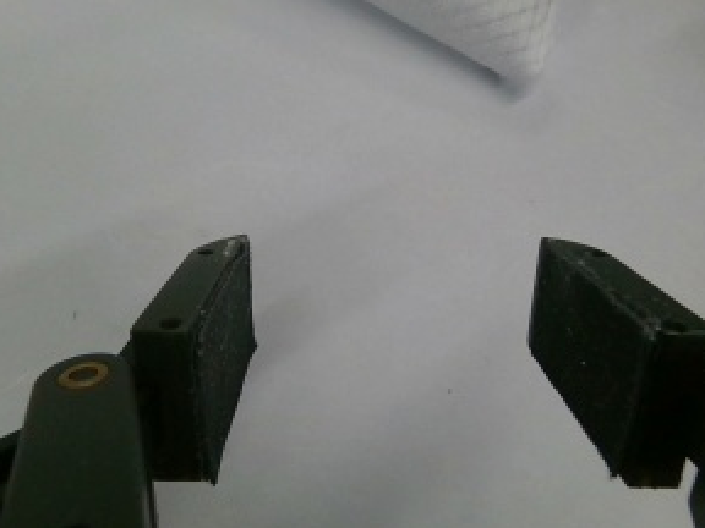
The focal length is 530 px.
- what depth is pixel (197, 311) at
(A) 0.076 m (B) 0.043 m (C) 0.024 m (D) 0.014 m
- A
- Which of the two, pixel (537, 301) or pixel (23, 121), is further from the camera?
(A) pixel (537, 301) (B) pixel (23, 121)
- B
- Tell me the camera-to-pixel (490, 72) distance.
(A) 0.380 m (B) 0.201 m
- B
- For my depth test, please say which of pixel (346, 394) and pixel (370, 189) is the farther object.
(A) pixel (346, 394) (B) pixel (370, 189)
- B
